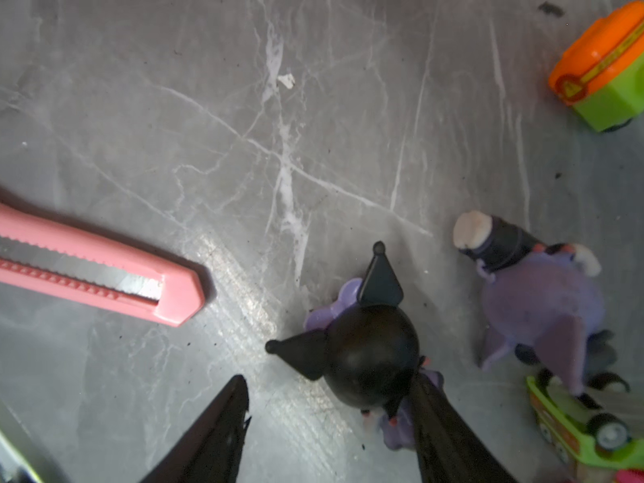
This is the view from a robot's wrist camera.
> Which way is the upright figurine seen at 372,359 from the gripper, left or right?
Right.
